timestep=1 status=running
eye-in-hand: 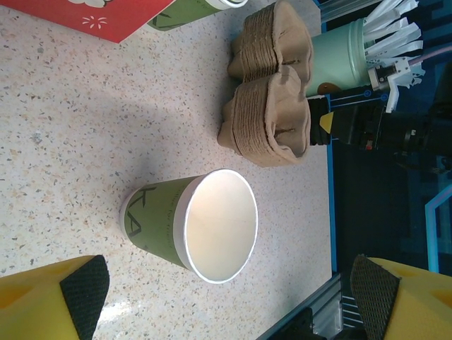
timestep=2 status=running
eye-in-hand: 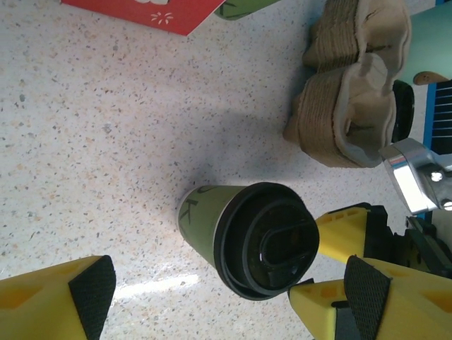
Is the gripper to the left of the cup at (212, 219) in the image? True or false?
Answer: False
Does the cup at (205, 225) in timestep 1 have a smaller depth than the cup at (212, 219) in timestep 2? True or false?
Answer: False
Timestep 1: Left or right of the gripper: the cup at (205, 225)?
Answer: Left
